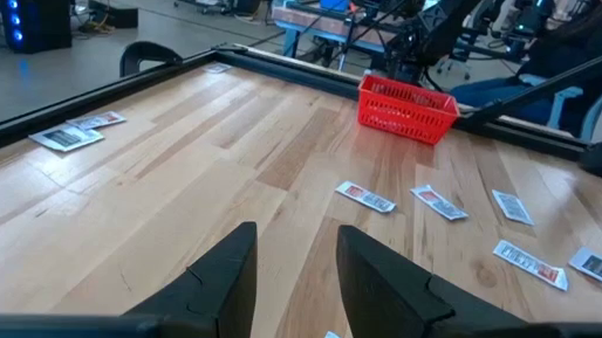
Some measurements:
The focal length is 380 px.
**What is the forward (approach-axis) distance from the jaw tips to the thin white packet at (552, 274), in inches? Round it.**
About 8 in.

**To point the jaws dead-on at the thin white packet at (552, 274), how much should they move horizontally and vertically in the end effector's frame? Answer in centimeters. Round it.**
Shift 26 cm to the right and 15 cm down.

